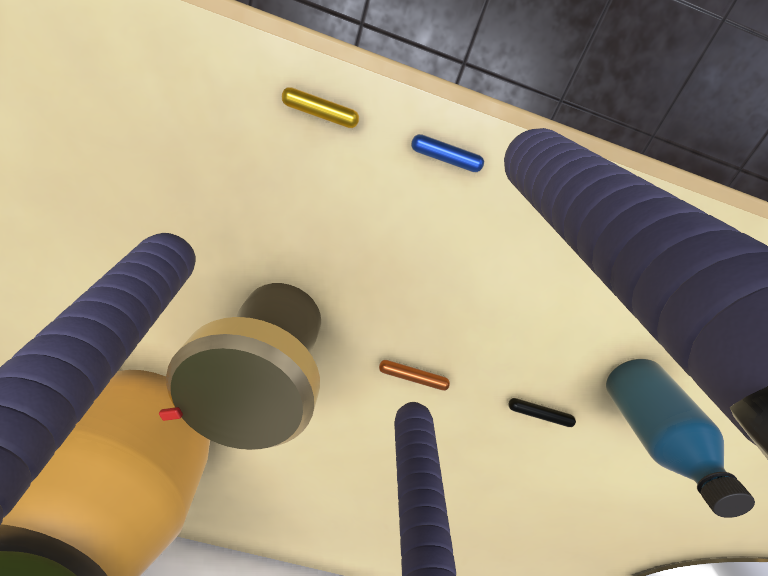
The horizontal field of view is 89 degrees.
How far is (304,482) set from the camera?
22.95 inches

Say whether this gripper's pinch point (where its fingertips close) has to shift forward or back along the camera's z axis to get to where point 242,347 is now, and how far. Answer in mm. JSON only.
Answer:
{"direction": "forward", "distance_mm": 164}

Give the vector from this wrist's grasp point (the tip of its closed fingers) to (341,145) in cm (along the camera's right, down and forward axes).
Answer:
(-3.5, -13.3, 22.4)

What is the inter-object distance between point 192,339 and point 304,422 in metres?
0.117

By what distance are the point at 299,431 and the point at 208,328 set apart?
0.120 metres

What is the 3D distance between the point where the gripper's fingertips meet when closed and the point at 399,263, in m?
0.277

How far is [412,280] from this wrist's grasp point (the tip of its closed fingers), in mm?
285

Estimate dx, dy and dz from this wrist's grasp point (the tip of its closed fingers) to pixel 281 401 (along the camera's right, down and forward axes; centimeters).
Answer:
(-8.1, 9.5, 18.5)

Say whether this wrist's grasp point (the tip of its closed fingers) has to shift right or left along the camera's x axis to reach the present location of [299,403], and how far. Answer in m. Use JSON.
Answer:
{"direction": "left", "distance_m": 0.066}

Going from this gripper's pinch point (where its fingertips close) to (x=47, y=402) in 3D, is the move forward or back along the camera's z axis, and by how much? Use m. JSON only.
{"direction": "back", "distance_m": 0.071}

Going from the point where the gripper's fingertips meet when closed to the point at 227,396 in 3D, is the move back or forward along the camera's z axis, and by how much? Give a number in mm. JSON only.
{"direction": "forward", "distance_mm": 186}

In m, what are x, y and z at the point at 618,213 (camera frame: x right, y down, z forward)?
(0.037, -0.012, 0.062)

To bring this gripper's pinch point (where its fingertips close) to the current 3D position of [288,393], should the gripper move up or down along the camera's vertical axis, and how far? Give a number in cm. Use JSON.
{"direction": "down", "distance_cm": 8.7}

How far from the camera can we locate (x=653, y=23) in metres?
1.027

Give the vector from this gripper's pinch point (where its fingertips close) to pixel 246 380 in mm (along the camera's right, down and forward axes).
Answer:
(-107, 75, 177)

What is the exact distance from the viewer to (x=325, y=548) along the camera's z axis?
656 mm

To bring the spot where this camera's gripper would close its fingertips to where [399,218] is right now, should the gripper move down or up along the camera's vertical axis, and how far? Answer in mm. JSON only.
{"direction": "up", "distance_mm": 70}

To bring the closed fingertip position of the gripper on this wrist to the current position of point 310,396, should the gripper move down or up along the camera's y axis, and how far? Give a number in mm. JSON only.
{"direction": "down", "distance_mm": 92}

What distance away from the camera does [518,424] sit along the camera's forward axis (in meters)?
0.511

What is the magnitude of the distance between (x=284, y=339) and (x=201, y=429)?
11.6cm
